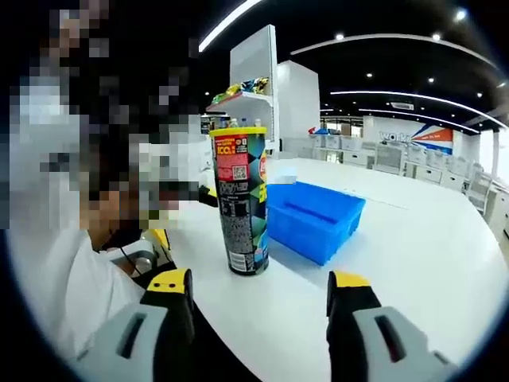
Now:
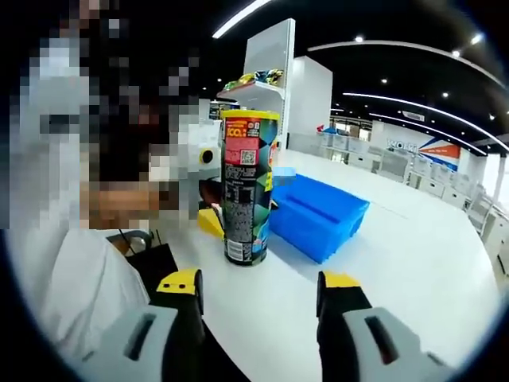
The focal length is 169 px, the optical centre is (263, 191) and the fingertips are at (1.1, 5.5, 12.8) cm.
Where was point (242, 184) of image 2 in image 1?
[237, 198]
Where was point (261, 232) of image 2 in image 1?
[261, 242]
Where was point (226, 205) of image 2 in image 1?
[224, 220]
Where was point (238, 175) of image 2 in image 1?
[232, 190]
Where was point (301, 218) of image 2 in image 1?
[299, 223]
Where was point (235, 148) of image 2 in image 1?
[227, 165]
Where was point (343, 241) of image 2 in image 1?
[343, 241]
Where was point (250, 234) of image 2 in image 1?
[250, 245]
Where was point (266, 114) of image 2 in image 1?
[252, 129]
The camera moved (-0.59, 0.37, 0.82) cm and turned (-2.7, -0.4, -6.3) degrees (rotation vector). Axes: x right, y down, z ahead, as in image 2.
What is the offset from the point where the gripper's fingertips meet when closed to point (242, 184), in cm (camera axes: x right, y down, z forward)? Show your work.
Same point in image 1: (237, 198)
Lens distortion: small
Without the rotation = (237, 198) rotated by (2.7, 0.4, 6.3) degrees = (238, 187)
Parallax in x = 238 - 242 = -4 px, too small to triangulate
Depth by eye ~ 18.0 cm
Right of the camera = (x - centre x) * depth / focal length = (242 - 263) * 18.0 / 169 = -2.2 cm
Down from the camera = (y - centre y) * depth / focal length = (184 - 191) * 18.0 / 169 = -0.7 cm
Offset = (right, down, depth) - fingertips = (-2.2, -0.7, 18.0) - (1.1, 5.5, 12.8) = (-3.3, -6.2, 5.2) cm
Between the fingers? no
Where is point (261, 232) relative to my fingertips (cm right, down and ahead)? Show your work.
Same point in image 1: (261, 242)
Lens distortion: small
Without the rotation = (261, 242) rotated by (2.7, 0.4, 6.3) degrees = (257, 233)
Parallax in x = 257 - 261 = -4 px, too small to triangulate
Depth by eye ~ 21.6 cm
Right of the camera ~ -0.3 cm
Down from the camera ~ 5.4 cm
Offset = (right, down, depth) - fingertips = (-0.3, 5.4, 21.6) - (1.1, 5.5, 12.8) = (-1.4, -0.1, 8.8) cm
Between the fingers? no
